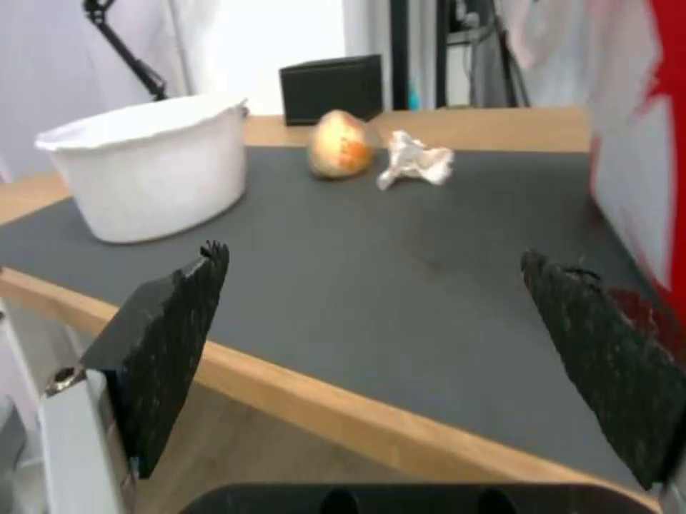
Question: Depth ordering question: the point at (550, 404) in front of the bowl at pixel (151, 164) relative to the camera?
Options: Yes | No
Answer: Yes

Question: Distance, the point at (92, 407) to the bowl at pixel (151, 164)?
Options: 16.9 centimetres | 62.5 centimetres | 8.8 centimetres | 32.5 centimetres
Answer: 32.5 centimetres

Question: how far away is the point at (217, 46) from the camera in this shot
Options: 48.0 centimetres | 99.0 centimetres
Answer: 99.0 centimetres

